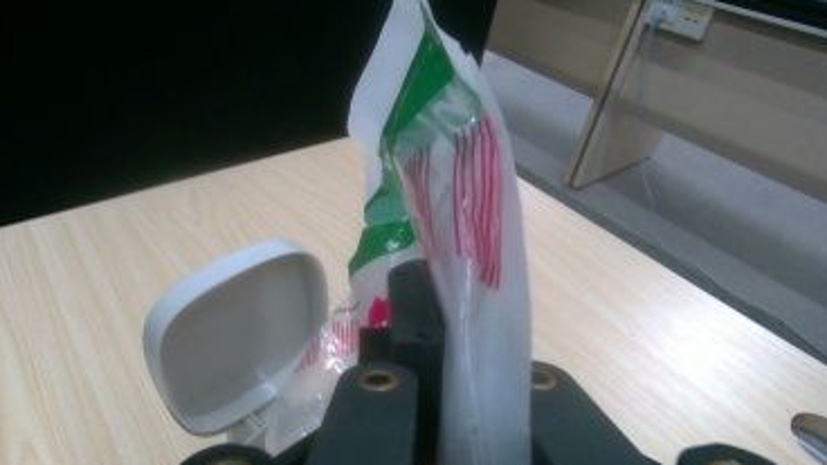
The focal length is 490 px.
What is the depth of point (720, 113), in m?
1.433
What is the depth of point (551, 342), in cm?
40.1
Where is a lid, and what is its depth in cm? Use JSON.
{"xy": [234, 322], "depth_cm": 18.2}
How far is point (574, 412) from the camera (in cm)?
6.7
